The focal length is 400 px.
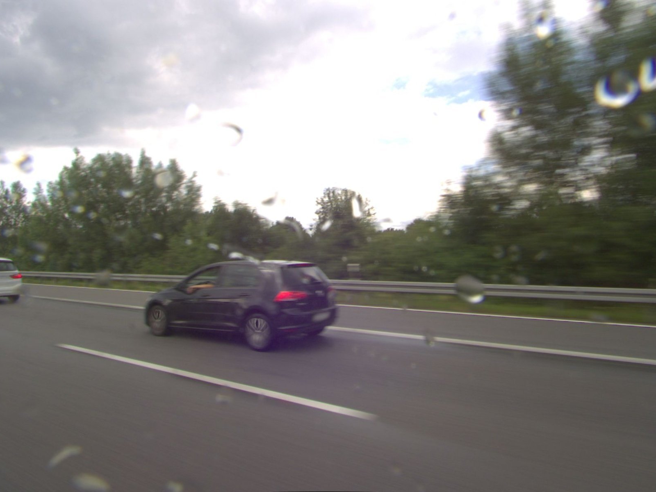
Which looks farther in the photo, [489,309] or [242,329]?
[489,309]

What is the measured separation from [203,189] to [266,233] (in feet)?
37.1

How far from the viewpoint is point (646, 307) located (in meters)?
9.97

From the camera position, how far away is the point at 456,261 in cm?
1403

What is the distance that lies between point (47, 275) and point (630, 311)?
100 ft

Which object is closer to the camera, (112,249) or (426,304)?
(426,304)

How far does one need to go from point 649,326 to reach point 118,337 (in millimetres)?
11022

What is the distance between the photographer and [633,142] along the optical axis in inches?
420

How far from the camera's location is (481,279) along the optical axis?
1385cm

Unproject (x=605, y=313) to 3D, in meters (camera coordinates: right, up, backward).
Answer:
(8.08, -1.87, -11.82)

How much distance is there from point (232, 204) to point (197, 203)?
976 centimetres

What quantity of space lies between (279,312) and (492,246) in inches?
407

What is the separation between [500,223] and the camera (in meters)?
14.2

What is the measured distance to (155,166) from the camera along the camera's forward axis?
97.5 feet

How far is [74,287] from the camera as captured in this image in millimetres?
20965

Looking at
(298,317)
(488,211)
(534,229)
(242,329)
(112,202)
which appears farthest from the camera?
(112,202)

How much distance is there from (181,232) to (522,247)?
24213 millimetres

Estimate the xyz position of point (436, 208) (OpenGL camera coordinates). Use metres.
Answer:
(5.38, 1.81, -20.25)

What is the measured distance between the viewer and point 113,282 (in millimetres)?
24029

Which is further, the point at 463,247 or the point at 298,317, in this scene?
the point at 463,247

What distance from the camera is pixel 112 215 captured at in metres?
26.4

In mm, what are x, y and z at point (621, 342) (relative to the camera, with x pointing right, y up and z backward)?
(5116, -1620, -7090)

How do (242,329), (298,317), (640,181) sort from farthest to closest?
(640,181), (242,329), (298,317)
